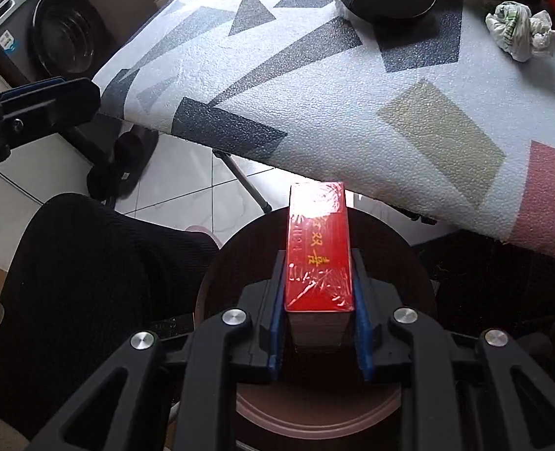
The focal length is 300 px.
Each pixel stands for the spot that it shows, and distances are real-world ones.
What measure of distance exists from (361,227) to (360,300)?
0.24 m

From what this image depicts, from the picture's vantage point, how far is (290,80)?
214 millimetres

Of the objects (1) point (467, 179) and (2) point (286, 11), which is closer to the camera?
(1) point (467, 179)

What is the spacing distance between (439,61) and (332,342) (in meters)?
0.21

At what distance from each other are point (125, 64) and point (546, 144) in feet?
1.55

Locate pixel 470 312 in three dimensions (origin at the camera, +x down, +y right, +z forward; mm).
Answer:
(192, 382, 507)

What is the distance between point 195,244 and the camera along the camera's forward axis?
1.682 ft

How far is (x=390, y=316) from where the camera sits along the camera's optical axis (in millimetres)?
80

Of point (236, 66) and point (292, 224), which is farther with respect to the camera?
point (236, 66)

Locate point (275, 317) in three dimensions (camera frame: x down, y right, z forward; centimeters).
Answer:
(2.8, -0.1, 9.0)

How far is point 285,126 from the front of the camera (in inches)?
7.78

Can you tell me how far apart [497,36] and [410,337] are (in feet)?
0.77

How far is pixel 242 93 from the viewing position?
0.23 metres

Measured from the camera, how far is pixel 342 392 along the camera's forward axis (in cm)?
28.9

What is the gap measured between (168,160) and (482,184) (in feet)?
3.20

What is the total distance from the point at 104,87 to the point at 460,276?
718mm

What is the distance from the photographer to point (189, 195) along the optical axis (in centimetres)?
87.1

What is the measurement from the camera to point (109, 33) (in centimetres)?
103.0

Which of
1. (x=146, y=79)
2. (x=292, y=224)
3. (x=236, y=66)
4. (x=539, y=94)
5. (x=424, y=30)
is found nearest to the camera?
(x=292, y=224)

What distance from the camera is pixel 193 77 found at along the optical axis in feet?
0.85

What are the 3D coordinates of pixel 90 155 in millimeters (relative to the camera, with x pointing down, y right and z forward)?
(-243, -747, 1002)

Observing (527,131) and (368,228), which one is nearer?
(527,131)

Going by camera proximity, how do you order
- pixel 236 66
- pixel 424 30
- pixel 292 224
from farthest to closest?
pixel 236 66, pixel 424 30, pixel 292 224
